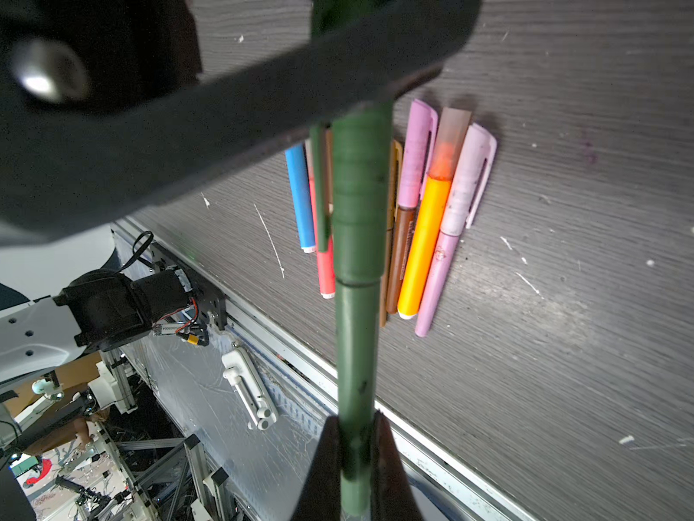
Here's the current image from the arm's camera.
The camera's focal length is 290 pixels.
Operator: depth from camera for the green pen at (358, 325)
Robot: 2.8 inches
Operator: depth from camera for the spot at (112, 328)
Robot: 14.4 inches
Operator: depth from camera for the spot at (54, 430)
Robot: 40.7 inches
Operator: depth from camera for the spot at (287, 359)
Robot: 14.2 inches
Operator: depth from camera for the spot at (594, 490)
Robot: 7.1 inches
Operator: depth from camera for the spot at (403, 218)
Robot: 7.7 inches
